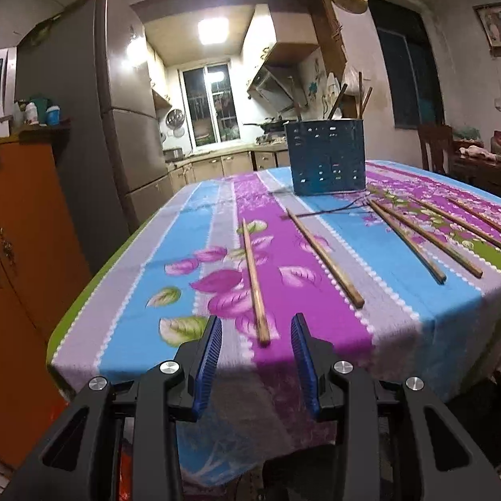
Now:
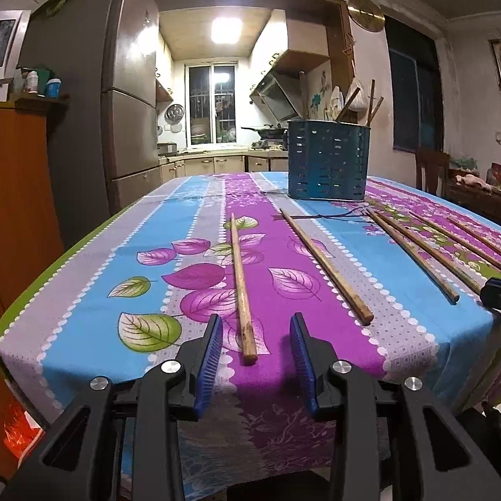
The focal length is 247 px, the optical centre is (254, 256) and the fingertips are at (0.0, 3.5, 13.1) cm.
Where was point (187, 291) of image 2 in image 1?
[212, 294]
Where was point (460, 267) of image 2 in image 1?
[453, 247]
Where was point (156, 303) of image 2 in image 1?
[188, 307]
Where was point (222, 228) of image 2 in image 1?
[236, 234]
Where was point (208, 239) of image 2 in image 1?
[225, 246]
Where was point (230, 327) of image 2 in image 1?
[249, 319]
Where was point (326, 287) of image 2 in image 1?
[326, 279]
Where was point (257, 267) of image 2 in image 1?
[268, 267]
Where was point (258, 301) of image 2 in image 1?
[270, 296]
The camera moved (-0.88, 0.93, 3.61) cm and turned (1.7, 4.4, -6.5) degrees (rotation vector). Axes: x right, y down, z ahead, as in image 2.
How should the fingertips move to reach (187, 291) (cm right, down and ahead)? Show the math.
Same point in image 1: (212, 294)
Lens distortion: small
With the camera's turn undone = (212, 294) rotated by (-1.7, -4.4, 6.5) degrees = (187, 296)
Shift in y = 296 - 291 = 5 px, too small to triangulate
Depth: about 17.1 cm
Right of the camera: about -4.8 cm
Down from the camera: about 2.5 cm
From the fingertips = (right, down, depth) - fingertips = (-4.8, 2.5, 17.1) - (0.0, 3.5, 13.1) = (-4.8, -1.0, 4.0) cm
Is that point where the fingertips would close? no
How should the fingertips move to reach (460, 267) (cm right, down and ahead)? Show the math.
Same point in image 1: (453, 247)
Lens distortion: too large to triangulate
Depth: about 18.8 cm
Right of the camera: about 21.1 cm
Down from the camera: about 1.1 cm
From the fingertips = (right, down, depth) - fingertips = (21.1, 1.1, 18.8) - (0.0, 3.5, 13.1) = (21.1, -2.4, 5.7) cm
Is that point where the fingertips would close? no
